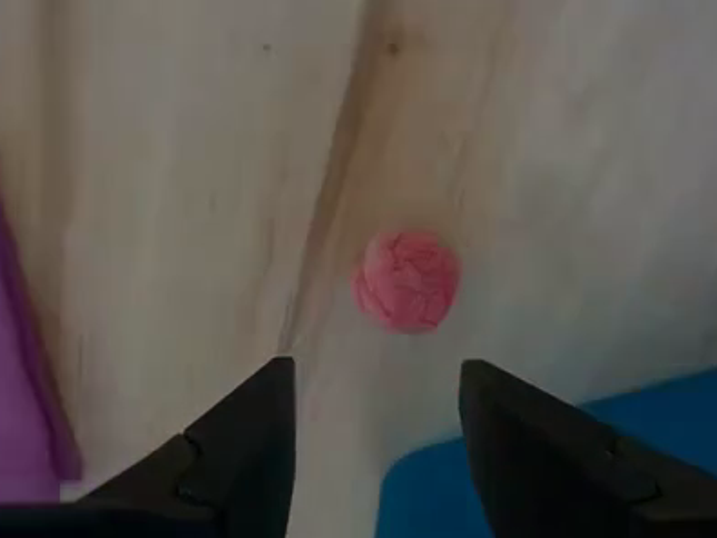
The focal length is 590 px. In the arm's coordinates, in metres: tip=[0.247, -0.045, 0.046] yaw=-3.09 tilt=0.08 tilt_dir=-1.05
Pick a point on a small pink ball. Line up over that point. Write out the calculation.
Small pink ball: at (407, 280)
Spot straight below the gripper: (370, 303)
Error right in the image ≈ 0.010 m
Error up in the image ≈ 0.006 m
Image right, in the arm's axes = (cos(yaw), sin(yaw)) = (cos(-3.09), sin(-3.09)) = (-0.999, -0.052)
Image up, in the arm's axes = (-sin(yaw), cos(yaw)) = (0.052, -0.999)
Move = error right × image right + error up × image up = 0.010 × (-0.999, -0.052) + 0.006 × (0.052, -0.999) = (-0.010, -0.007) m
Goal = tip + move = (0.247, -0.045) + (-0.010, -0.007) = (0.237, -0.052) m
Distance to move = √((-0.010)² + (-0.007)²) = 0.012 m
Lined up before moving (within 0.02 m)? 0.012 < 0.02, so yes
